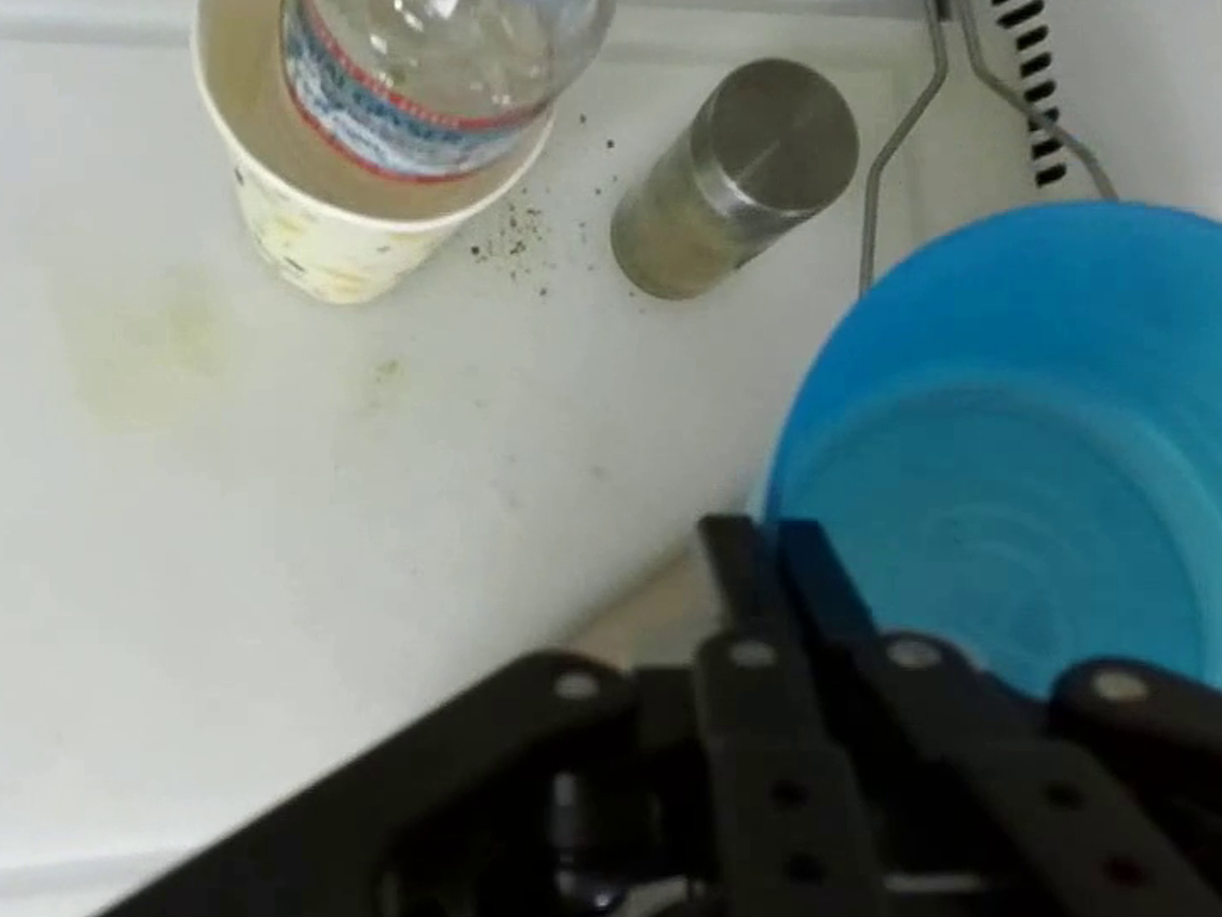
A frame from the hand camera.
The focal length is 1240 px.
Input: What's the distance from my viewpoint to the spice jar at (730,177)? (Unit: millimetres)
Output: 333 millimetres
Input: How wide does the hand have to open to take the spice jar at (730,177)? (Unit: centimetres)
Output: 3.9 centimetres
